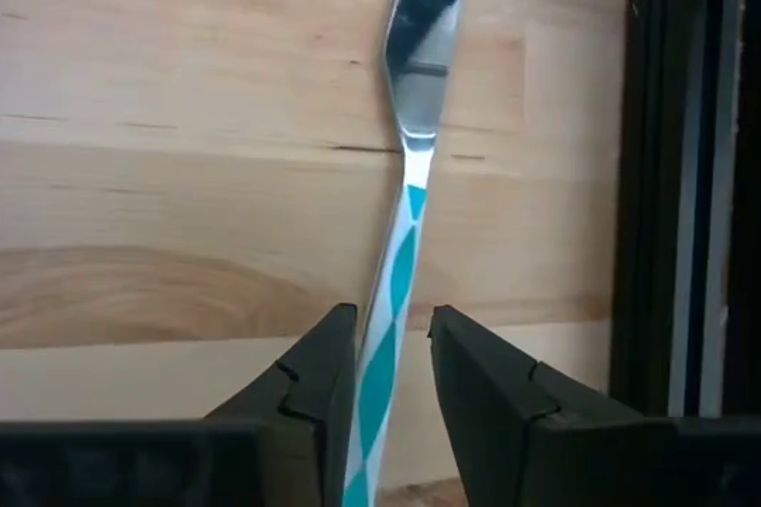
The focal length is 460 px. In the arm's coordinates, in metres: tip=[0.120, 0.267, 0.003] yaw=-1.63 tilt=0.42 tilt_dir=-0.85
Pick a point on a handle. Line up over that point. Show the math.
Handle: pixel (389, 317)
Going straight down, the gripper lands at: (386, 319)
Error right in the picture: about 0.001 m
Error up in the picture: about 0.000 m
Picture right, in the arm's axes = (cos(yaw), sin(yaw)) = (cos(-1.63), sin(-1.63)) = (-0.059, -0.998)
Picture up, in the arm's axes = (-sin(yaw), cos(yaw)) = (0.998, -0.059)
Move = error right * picture right + error up * picture up = 0.001 * (-0.059, -0.998) + 0.000 * (0.998, -0.059) = (0.000, -0.001) m
Goal = tip + move = (0.120, 0.267) + (0.000, -0.001) = (0.120, 0.266) m
Length of the move = sqrt(0.000^2 + (-0.001)^2) = 0.001 m
Lined up before the move (within 0.02 m)? 0.001 < 0.02, so yes
